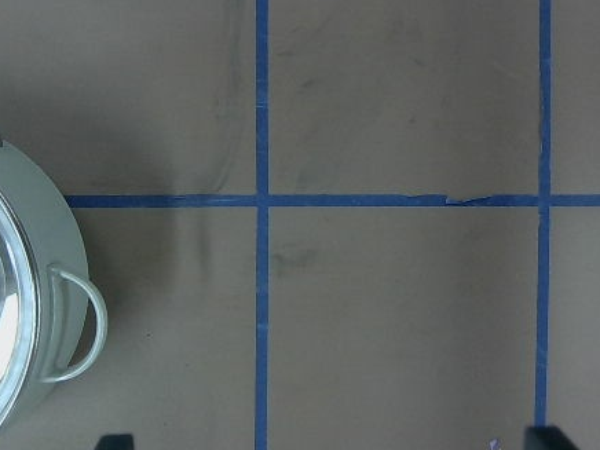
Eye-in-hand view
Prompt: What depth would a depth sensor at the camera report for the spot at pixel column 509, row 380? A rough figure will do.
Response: I'd estimate 22 inches.

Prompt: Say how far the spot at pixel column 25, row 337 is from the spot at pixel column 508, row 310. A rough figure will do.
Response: They're about 15 inches apart.

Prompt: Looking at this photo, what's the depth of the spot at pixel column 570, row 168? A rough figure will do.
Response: It's about 21 inches away.

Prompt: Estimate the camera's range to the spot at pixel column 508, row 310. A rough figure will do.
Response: About 22 inches from the camera.

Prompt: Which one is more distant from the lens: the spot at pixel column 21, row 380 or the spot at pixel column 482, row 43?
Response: I'd go with the spot at pixel column 482, row 43.

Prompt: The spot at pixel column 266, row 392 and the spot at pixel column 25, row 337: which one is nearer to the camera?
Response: the spot at pixel column 25, row 337

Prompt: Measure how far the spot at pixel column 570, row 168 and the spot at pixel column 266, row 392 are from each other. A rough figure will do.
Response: That's roughly 13 inches.

